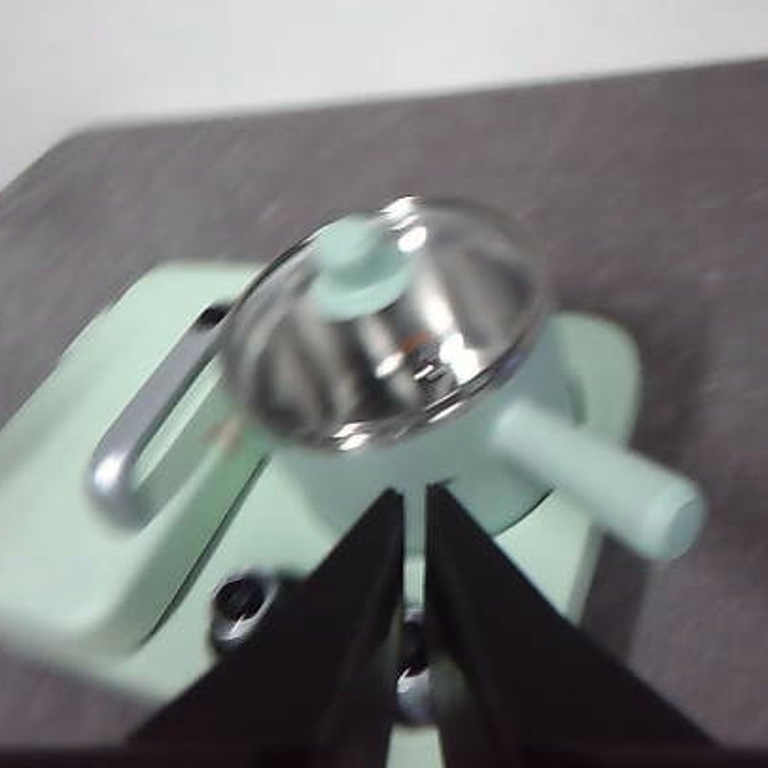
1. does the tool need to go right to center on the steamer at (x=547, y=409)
yep
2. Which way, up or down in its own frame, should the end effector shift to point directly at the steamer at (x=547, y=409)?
It's down in the gripper's frame.
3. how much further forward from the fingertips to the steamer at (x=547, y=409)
About 22.4 cm, forward only.
